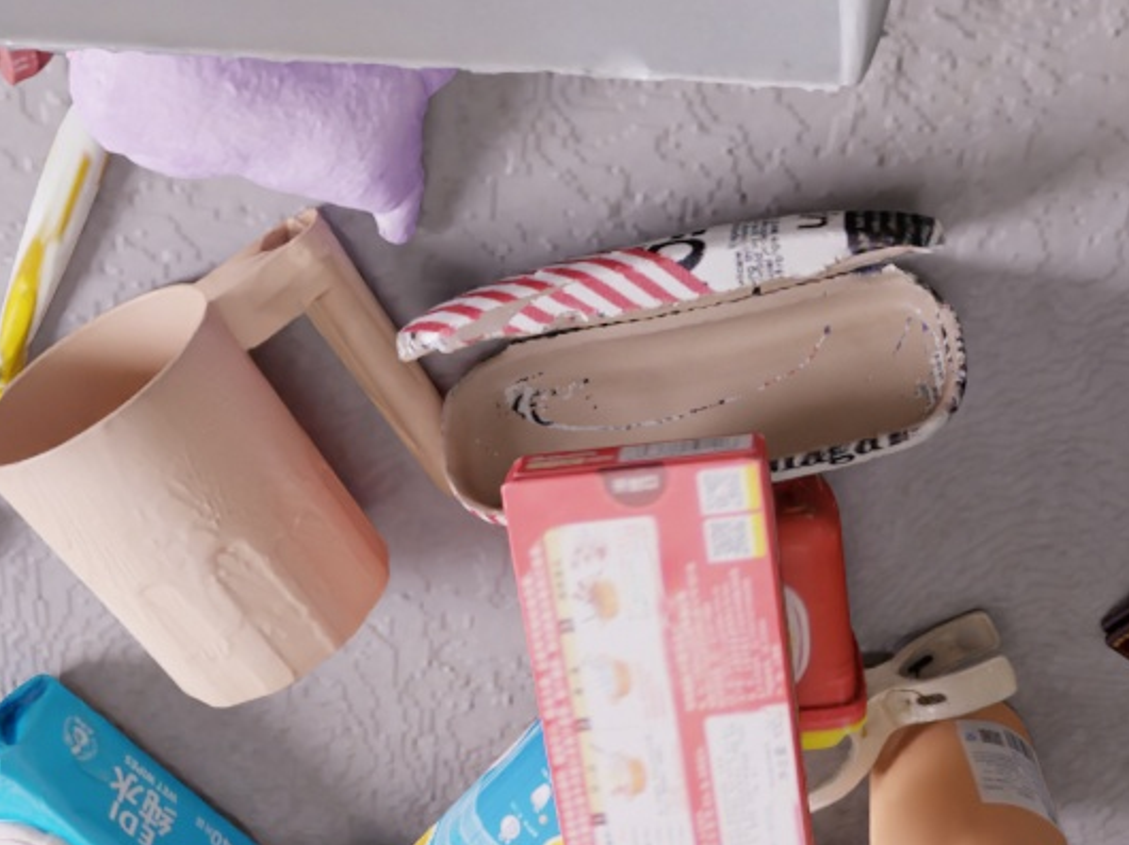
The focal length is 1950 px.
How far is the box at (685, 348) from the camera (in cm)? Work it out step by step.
Edges: (441, 416), (953, 312)
Real span ≈ 15.5 cm
Apparent span = √((953 - 441)² + (416 - 312)²) = 522 px
Depth = focal length × real span / apparent span = 1950 × 15.5 / 522 = 57.9 cm
